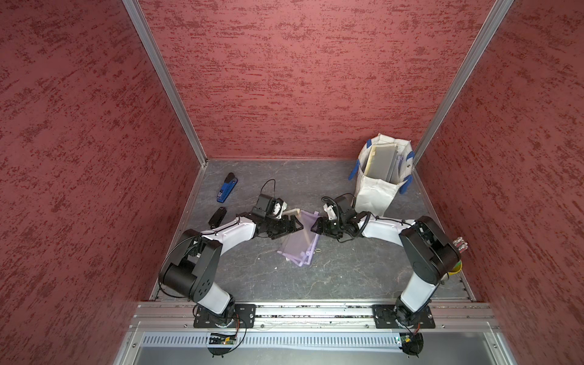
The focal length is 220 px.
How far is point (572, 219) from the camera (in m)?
0.542
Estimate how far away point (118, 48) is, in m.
0.686
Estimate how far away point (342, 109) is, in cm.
101.4
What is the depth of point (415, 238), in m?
0.497
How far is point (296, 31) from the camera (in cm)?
77.0
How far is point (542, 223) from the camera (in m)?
0.610
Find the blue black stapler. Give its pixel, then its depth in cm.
(231, 181), 110.5 cm
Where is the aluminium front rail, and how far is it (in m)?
(450, 316), 0.769 m
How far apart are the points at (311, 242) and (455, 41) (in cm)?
93.6
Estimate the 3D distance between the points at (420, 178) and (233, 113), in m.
1.039
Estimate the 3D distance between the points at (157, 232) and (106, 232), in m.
0.238
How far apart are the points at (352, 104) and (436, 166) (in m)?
0.518
